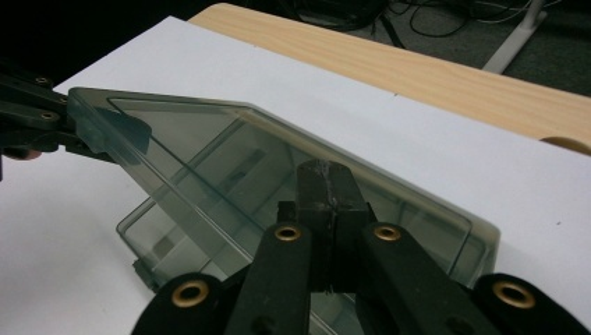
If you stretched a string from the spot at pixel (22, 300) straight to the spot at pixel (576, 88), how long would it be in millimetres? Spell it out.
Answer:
One thousand five hundred twenty-five millimetres
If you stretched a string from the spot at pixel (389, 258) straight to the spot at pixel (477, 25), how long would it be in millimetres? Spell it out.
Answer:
One thousand six hundred sixty-five millimetres
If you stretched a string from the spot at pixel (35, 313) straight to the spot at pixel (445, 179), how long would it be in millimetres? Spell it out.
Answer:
Three hundred twenty-four millimetres
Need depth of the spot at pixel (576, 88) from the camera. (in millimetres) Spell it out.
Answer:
One thousand seventy-four millimetres
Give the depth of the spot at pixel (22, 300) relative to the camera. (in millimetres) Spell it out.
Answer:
Two hundred thirty-two millimetres
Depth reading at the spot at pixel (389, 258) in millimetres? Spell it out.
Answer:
Sixty-one millimetres
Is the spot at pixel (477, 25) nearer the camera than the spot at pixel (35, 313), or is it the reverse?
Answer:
The spot at pixel (35, 313)
